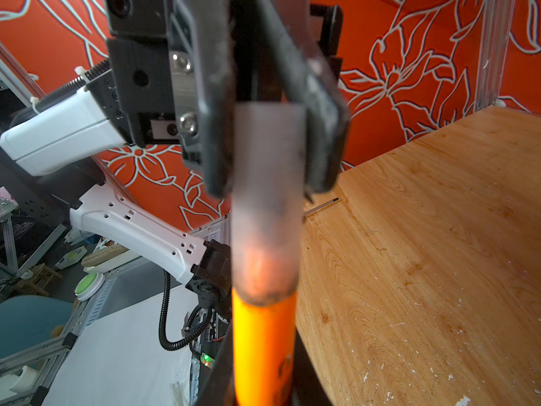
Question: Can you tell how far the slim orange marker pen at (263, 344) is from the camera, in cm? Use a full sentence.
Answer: From the lens, the slim orange marker pen at (263, 344) is about 5.0 centimeters away.

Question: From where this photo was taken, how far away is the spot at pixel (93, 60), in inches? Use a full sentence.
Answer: The distance between the lens and the spot at pixel (93, 60) is 18.6 inches.

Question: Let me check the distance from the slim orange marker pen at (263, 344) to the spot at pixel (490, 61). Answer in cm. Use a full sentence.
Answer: The distance of the slim orange marker pen at (263, 344) from the spot at pixel (490, 61) is about 85.5 centimeters.

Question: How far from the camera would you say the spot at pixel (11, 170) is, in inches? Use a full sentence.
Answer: Seen from the camera, the spot at pixel (11, 170) lies at a depth of 10.3 inches.

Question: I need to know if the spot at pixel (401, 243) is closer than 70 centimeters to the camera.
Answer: Yes.

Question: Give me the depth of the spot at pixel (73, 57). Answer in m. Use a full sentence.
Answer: From the lens, the spot at pixel (73, 57) is about 0.463 meters away.

